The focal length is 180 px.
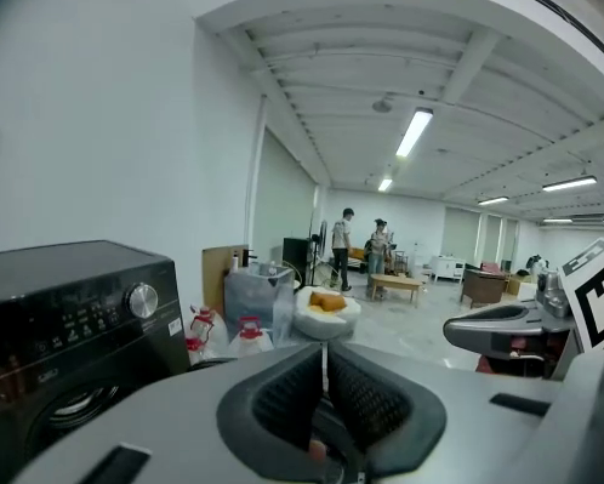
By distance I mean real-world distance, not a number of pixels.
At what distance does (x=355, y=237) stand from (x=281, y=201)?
2969mm

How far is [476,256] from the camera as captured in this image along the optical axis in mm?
4233

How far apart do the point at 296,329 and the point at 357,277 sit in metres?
3.28

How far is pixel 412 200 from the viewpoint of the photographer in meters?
4.86

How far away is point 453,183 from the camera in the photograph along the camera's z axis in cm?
389.9

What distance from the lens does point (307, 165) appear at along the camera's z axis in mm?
4141

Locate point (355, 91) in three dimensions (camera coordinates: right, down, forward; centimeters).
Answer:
(61.2, -188.2, 185.2)

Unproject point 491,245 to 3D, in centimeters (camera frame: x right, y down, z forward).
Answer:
(587.7, 3.3, 395.4)

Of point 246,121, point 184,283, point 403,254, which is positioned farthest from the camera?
point 403,254

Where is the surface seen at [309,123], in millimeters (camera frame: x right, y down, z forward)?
(93, -2009, 2806)

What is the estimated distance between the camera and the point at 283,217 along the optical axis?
137.65 inches

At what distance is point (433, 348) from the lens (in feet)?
5.78

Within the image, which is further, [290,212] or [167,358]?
[290,212]

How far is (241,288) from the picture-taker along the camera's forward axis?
162.1 cm

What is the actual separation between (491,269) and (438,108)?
4.77 m

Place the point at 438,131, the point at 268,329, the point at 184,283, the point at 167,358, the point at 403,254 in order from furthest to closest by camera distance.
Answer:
1. the point at 403,254
2. the point at 438,131
3. the point at 268,329
4. the point at 184,283
5. the point at 167,358

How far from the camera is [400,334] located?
216.3 centimetres

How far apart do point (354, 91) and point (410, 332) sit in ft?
11.02

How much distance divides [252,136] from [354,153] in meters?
2.61

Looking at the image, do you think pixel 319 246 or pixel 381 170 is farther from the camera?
pixel 381 170

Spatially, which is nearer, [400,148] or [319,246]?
[400,148]

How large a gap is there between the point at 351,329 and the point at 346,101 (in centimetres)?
304.3

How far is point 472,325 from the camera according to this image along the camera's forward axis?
11.5 centimetres
